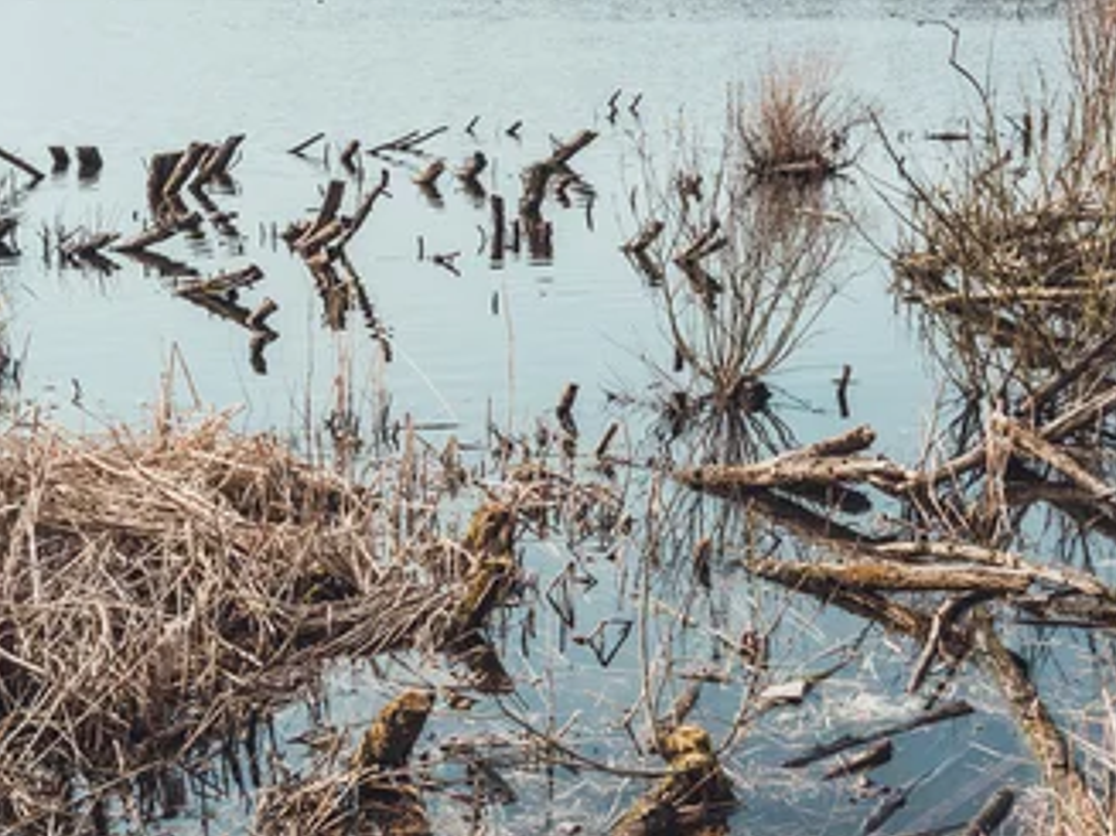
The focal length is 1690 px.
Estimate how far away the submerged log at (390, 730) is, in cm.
511.3
